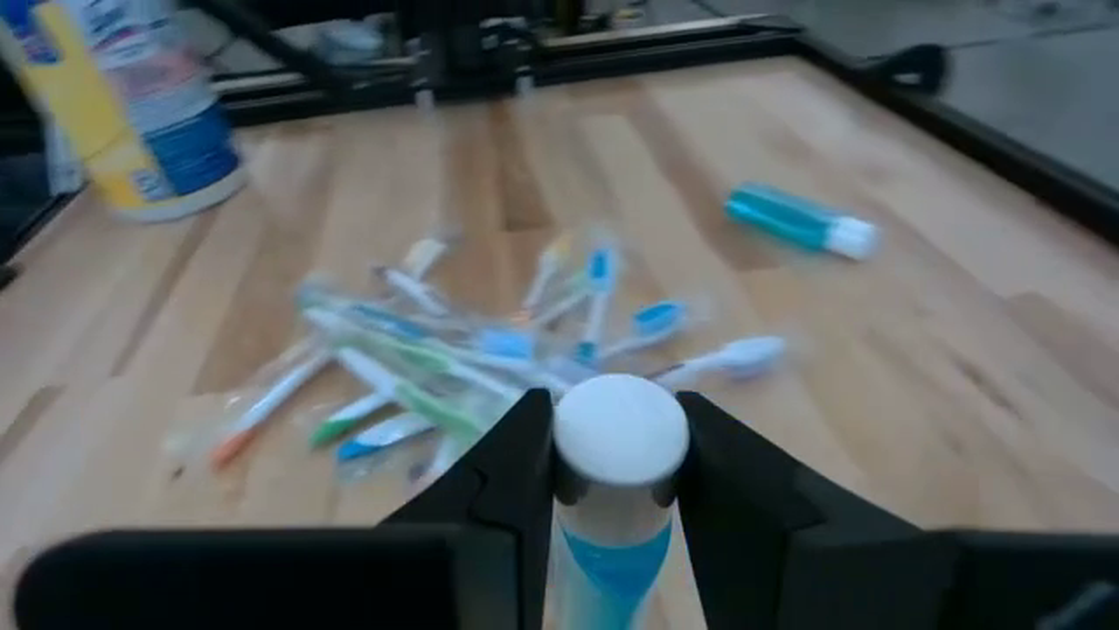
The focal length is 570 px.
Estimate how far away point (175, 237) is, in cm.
42.8
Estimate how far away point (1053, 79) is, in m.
2.69
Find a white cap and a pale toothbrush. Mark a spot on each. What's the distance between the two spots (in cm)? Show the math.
White cap: pixel (852, 235), depth ≈ 33.5 cm
Pale toothbrush: pixel (406, 426), depth ≈ 26.4 cm
Gap across the image ≈ 26.4 cm
Depth gap = 33.5 − 26.4 = 7.1 cm
Total distance = √(gap across the image² + depth gap²) = √(26.4² + 7.1²) = 27.3 cm
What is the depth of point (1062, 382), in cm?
26.3
